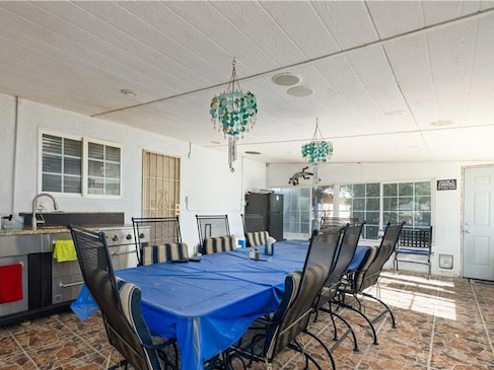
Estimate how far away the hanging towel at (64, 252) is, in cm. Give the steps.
Opposite edges: (52, 252), (75, 252)
True span ≈ 25.7 cm
Span in the image = 75 − 52 = 23 px
Focal length ≈ 290 px
Depth = focal length × true span / span in the image = 290 × 25.7 / 23 = 324.0 cm
